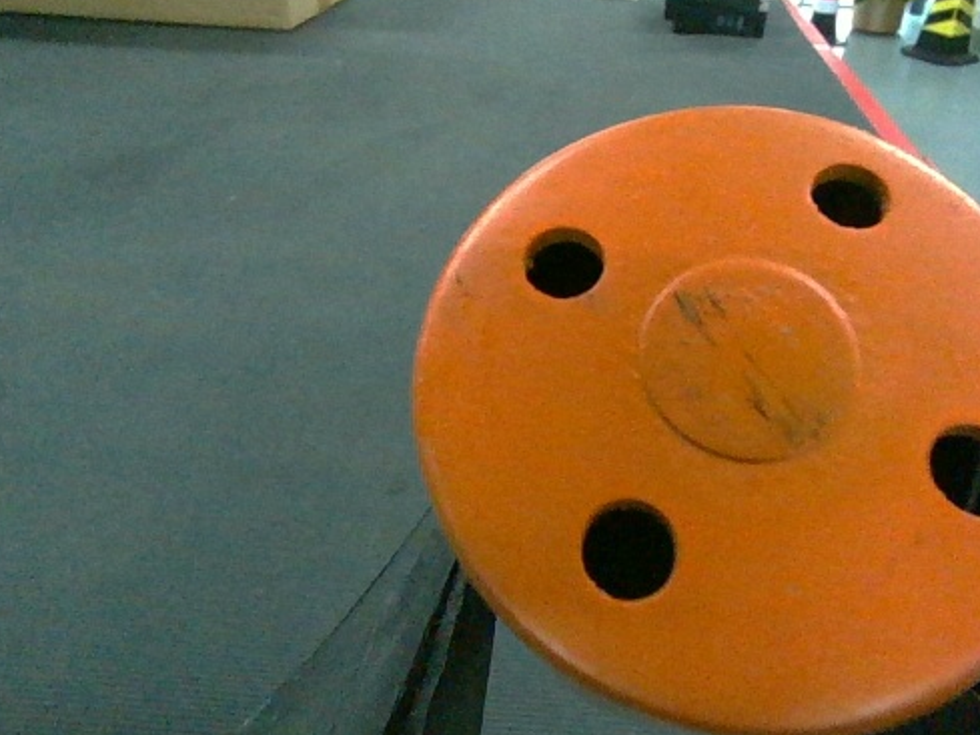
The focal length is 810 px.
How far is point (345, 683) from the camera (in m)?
0.067
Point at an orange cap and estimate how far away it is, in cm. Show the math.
Pixel: (752, 413)
Endpoints: (750, 109), (750, 733)
Size in the image = 733 - 109 = 624 px
True size ≈ 5.5 cm
Distance from the camera = focal length * true size / size in the image = 810 * 5.5 / 624 = 7.1 cm
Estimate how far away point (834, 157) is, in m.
0.070
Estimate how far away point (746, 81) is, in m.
1.029
